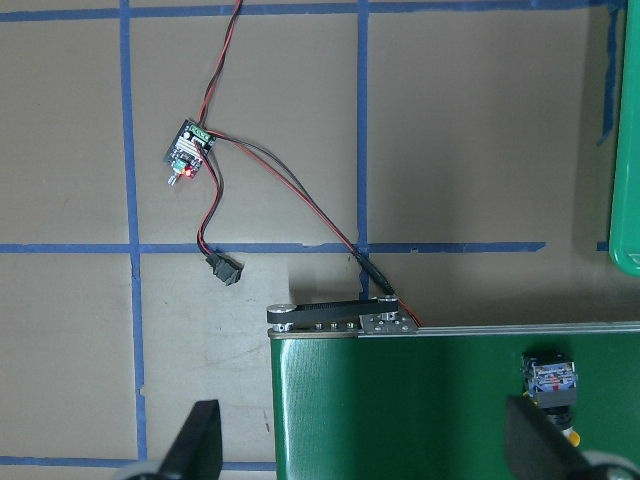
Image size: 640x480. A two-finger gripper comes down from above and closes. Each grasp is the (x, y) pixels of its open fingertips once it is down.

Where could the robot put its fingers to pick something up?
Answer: [[212, 282], [234, 251]]

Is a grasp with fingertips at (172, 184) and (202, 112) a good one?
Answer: Yes

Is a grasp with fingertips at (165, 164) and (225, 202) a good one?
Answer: No

